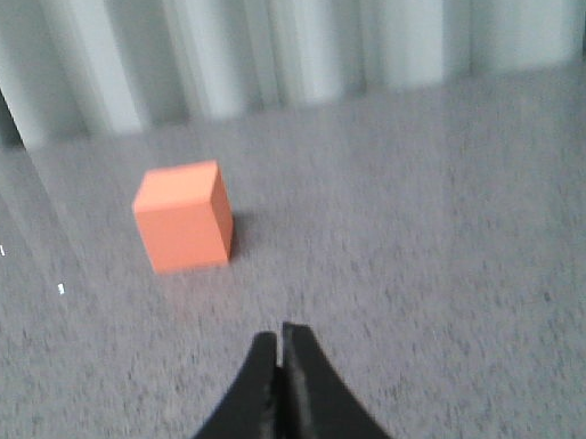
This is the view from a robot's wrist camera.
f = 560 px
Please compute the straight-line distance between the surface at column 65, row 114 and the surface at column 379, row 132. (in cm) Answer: 42.2
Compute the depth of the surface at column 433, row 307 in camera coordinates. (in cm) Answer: 36.5
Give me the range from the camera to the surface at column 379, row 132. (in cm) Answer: 60.1
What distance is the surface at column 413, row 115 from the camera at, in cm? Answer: 62.5
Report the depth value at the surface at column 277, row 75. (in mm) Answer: 725
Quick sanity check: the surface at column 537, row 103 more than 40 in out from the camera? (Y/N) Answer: N
